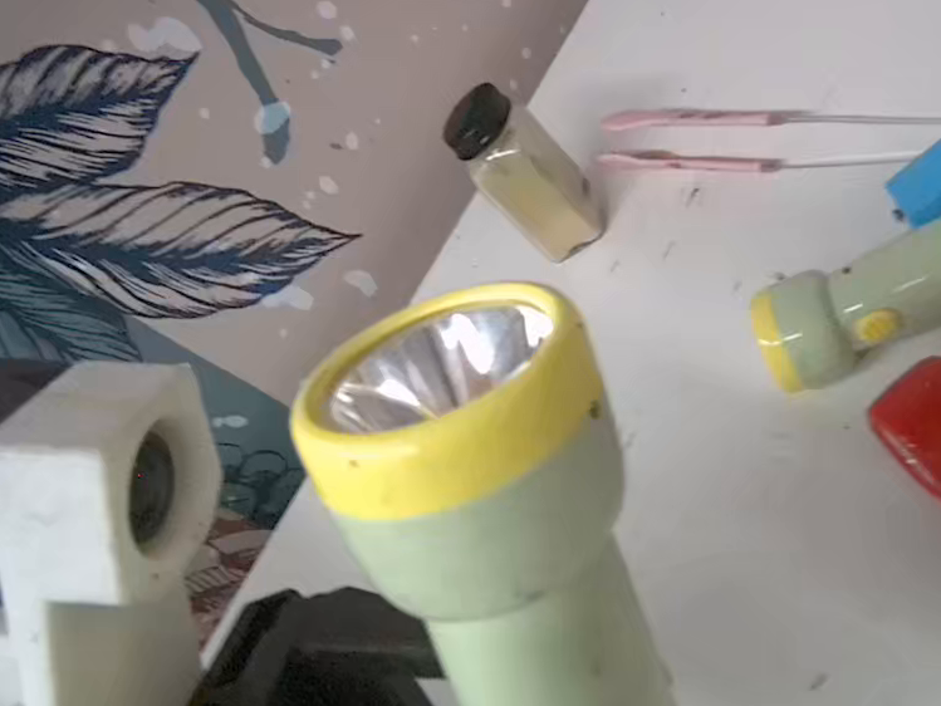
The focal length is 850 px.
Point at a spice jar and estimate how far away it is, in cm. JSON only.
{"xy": [520, 171], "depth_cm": 49.4}
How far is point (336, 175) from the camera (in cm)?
66.5
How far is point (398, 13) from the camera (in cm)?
66.9
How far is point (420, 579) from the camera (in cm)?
12.6
